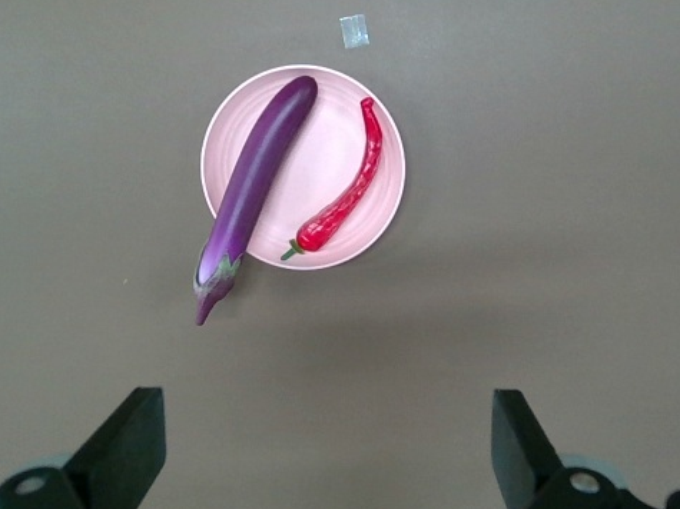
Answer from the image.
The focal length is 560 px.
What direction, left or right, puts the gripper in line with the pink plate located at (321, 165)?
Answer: left
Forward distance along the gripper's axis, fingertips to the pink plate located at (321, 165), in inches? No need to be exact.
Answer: 15in
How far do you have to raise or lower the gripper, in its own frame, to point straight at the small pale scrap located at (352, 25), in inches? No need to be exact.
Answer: up 8in
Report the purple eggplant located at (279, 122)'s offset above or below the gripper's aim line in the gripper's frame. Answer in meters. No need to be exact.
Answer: up 0.10m
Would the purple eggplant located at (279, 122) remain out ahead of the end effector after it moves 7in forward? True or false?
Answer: true
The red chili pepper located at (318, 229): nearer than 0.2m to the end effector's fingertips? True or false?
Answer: false
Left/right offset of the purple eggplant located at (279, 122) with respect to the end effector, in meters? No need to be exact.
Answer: left 0.07m
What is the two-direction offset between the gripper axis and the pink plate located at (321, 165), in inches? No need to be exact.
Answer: left 1in; up 2in
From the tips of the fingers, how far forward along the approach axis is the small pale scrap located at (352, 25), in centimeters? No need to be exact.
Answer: 40cm
